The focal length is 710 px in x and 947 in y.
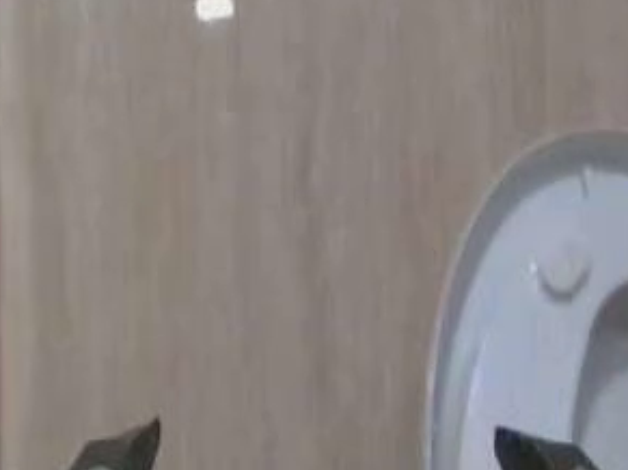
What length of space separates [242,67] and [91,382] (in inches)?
12.77

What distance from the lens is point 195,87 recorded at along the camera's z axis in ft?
2.736

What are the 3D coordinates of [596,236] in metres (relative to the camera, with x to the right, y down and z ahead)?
(0.225, 0.001, 0.568)

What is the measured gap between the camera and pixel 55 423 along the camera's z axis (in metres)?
0.776

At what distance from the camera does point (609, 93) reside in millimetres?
884

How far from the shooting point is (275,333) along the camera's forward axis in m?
0.817

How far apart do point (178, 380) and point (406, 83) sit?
38.1 cm

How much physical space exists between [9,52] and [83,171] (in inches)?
5.39

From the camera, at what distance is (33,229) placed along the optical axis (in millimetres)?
797

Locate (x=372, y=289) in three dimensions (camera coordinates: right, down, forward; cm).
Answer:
(6.7, 4.8, 83.4)

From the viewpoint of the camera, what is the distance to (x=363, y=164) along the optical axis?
84.8 cm

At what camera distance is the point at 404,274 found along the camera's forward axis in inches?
33.05

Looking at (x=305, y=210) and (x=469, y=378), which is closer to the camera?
(x=469, y=378)

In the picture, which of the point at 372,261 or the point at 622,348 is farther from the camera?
the point at 372,261

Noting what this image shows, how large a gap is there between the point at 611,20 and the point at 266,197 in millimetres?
471

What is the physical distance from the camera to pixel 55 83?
816mm

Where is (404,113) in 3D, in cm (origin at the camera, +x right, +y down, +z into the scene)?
(10.8, -11.1, 85.9)

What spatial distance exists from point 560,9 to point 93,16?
0.575m

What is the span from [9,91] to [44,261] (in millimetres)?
156

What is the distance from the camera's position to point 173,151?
82.4 centimetres

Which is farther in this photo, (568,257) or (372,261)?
(372,261)
